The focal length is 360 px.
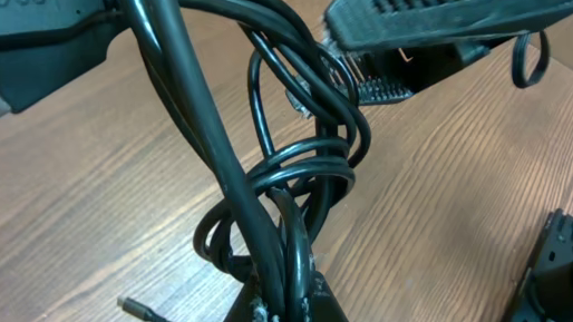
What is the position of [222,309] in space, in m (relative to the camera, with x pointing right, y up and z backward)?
(-0.067, -0.155, -0.379)

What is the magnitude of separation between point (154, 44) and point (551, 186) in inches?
25.36

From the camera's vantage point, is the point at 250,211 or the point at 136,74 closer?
the point at 250,211

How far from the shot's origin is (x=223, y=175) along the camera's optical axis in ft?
0.282

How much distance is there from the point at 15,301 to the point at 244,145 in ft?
0.971

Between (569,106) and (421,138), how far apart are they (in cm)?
34.8

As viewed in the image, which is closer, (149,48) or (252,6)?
(149,48)

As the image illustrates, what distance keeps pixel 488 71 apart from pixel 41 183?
2.448 feet

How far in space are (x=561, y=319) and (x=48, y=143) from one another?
61.8 centimetres

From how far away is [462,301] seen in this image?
1.394 ft

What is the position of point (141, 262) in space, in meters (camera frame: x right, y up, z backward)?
(-0.156, -0.109, -0.392)

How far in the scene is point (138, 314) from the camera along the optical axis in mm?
364

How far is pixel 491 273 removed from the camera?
45.1 cm

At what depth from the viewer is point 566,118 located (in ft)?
2.118

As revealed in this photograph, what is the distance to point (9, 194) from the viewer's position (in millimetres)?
409

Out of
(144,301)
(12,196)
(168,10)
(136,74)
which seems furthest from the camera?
(136,74)

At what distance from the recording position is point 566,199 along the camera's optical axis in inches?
21.19

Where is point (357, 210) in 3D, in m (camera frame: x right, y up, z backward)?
(0.092, -0.064, -0.470)

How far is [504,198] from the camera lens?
0.520 meters

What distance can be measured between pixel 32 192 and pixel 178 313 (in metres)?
0.219

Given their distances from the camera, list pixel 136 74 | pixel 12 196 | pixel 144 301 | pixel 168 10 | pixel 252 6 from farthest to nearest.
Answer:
pixel 136 74
pixel 12 196
pixel 144 301
pixel 252 6
pixel 168 10

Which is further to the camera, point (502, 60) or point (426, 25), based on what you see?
point (502, 60)

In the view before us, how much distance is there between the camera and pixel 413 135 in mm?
558
